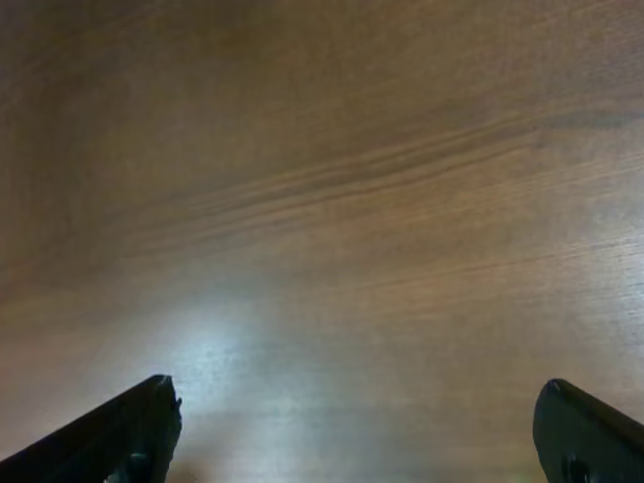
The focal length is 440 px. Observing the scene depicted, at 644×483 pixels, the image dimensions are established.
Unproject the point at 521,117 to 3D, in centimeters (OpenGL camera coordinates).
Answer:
(12.7, 7.9, -26.6)

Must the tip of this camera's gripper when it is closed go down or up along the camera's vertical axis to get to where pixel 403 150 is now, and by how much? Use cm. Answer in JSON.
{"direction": "up", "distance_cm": 9.8}

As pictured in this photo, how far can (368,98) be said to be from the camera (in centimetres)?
29.9

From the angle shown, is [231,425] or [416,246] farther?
[231,425]

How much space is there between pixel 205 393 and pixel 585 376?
35.0 centimetres

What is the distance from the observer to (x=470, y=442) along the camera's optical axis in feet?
1.163

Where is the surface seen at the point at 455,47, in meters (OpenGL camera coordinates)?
(0.085, 0.123, -0.268)

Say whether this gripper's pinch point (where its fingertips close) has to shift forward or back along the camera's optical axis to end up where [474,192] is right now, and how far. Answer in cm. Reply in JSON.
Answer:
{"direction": "forward", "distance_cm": 19.6}

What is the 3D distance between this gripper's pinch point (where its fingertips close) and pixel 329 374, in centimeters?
30.4

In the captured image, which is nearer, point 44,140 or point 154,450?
point 154,450

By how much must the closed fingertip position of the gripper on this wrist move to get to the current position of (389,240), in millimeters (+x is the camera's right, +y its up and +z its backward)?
(44, 35, -231)

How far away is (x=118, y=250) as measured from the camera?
436mm

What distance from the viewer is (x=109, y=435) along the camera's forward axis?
73 mm

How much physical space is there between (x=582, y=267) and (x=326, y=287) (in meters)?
0.190

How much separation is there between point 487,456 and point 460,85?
0.973 ft

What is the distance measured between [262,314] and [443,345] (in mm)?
160

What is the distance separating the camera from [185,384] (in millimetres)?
461

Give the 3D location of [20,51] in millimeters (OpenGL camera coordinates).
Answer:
(-266, 168, -405)

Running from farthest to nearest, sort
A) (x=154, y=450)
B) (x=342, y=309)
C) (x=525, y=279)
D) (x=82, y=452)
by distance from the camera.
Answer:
(x=342, y=309)
(x=525, y=279)
(x=154, y=450)
(x=82, y=452)

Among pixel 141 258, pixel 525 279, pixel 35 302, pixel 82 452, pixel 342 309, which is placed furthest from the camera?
pixel 35 302

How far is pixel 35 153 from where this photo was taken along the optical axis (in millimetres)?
438

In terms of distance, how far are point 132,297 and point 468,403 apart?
0.334 metres

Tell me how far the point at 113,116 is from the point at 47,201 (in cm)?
13.2

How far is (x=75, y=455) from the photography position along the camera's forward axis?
0.213ft

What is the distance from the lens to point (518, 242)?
290 mm

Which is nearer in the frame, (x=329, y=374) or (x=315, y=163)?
(x=315, y=163)

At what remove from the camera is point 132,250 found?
16.91 inches
